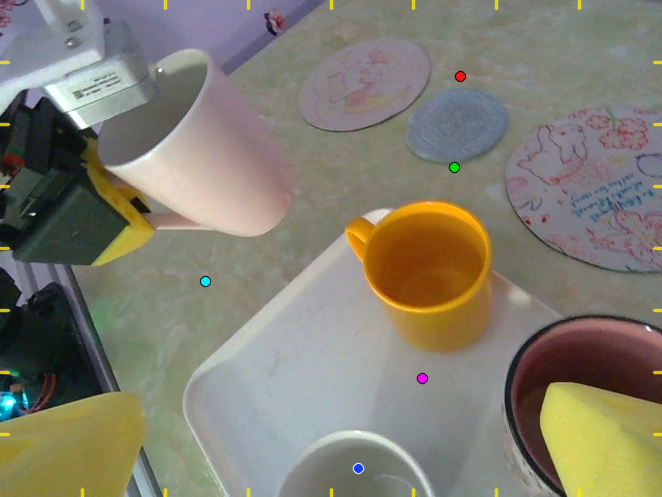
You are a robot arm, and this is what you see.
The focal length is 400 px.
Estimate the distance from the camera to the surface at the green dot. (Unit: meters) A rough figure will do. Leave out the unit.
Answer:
0.41
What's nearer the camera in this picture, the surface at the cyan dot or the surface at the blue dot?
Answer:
surface at the blue dot
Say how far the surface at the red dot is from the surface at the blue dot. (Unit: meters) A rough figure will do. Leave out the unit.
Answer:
0.43
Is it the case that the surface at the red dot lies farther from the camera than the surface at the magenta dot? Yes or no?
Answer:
yes
